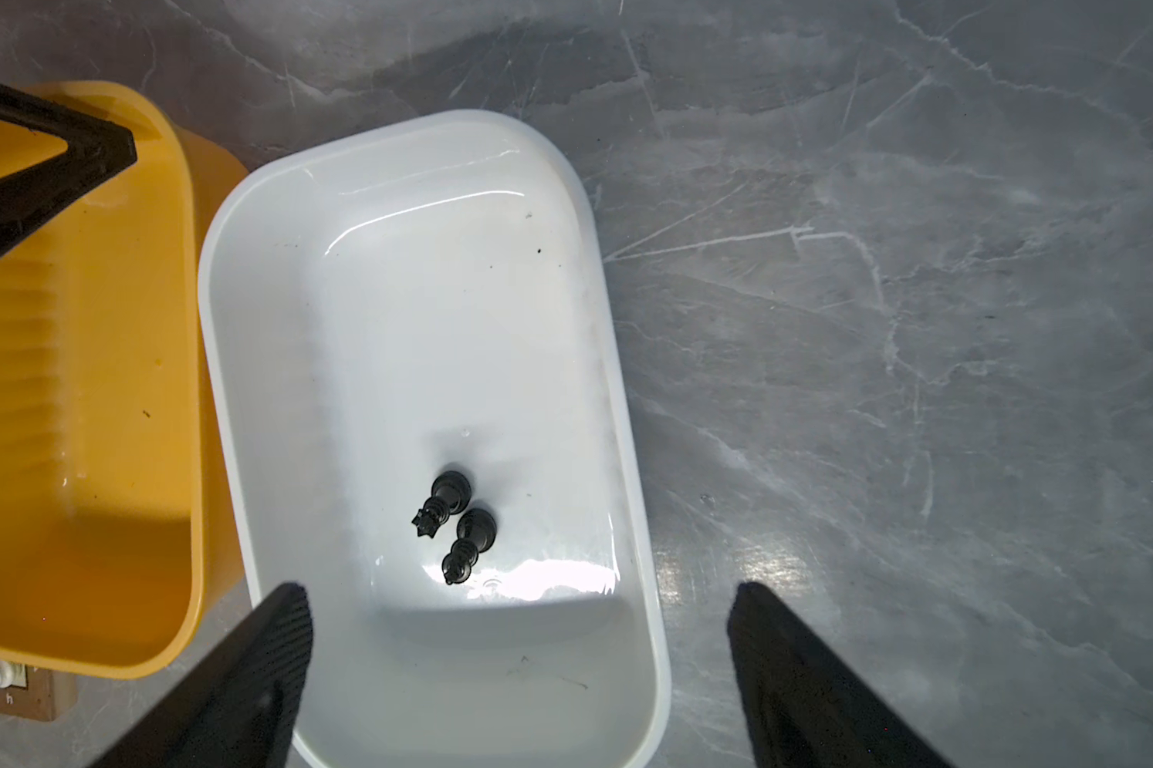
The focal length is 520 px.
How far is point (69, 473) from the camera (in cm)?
30.6
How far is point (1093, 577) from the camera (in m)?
0.213
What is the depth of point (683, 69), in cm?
23.5
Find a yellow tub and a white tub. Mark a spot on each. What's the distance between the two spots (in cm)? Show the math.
Yellow tub: pixel (59, 426), depth ~ 30.3 cm
White tub: pixel (436, 313), depth ~ 26.0 cm
Offset in the image plane ~ 23.4 cm
Depth offset = 30.3 - 26.0 = 4.3 cm
Straight-line distance = sqrt(offset in the image plane**2 + depth offset**2) = sqrt(23.4**2 + 4.3**2) = 23.8 cm
